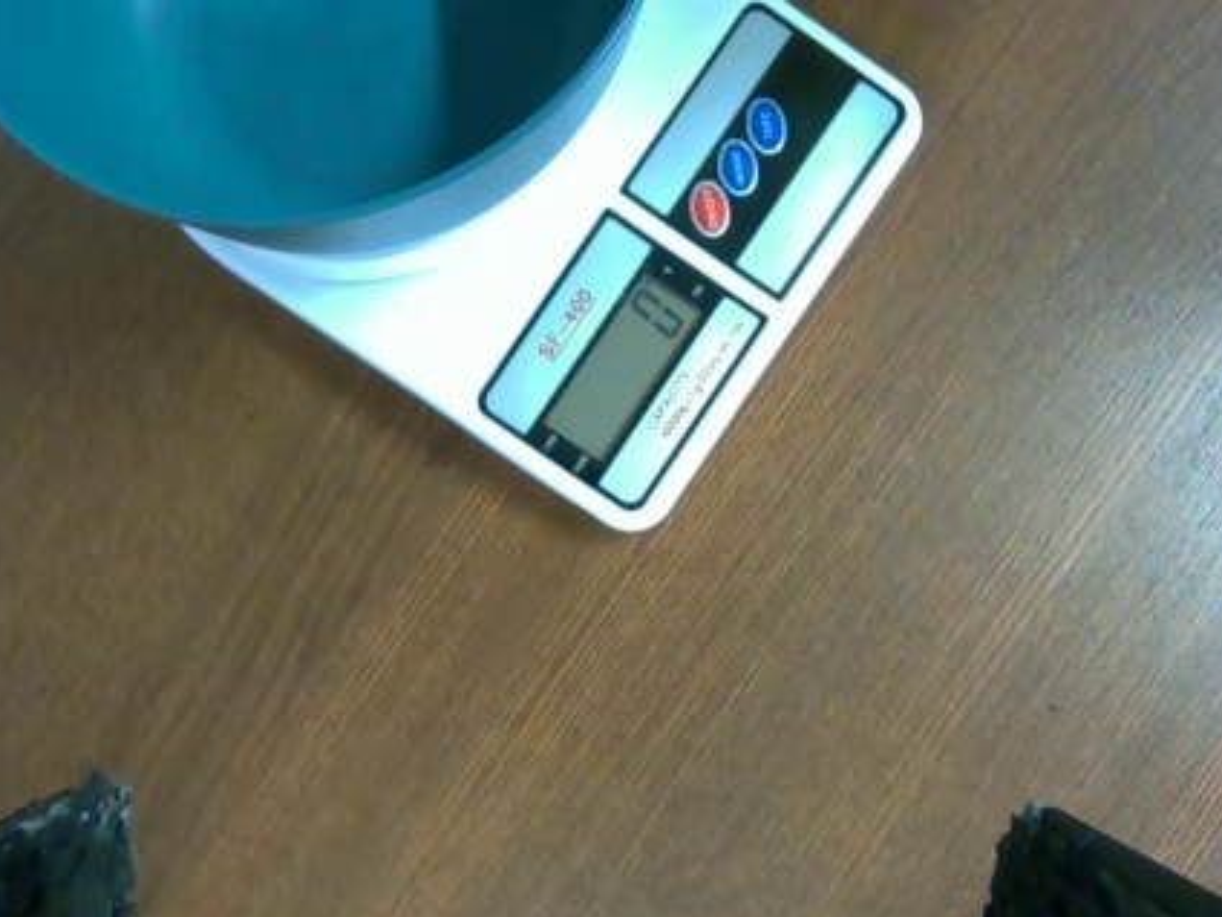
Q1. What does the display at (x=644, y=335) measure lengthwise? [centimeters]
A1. I'd guess 5.2 cm.

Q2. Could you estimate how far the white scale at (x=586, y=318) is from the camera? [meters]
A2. The white scale at (x=586, y=318) sits about 0.266 m away.

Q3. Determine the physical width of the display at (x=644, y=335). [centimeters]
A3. Approximately 2.0 cm.

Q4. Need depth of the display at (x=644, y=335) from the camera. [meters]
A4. Estimated at 0.266 m.

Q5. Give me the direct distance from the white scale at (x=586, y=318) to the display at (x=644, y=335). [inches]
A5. 0.7 in or so.

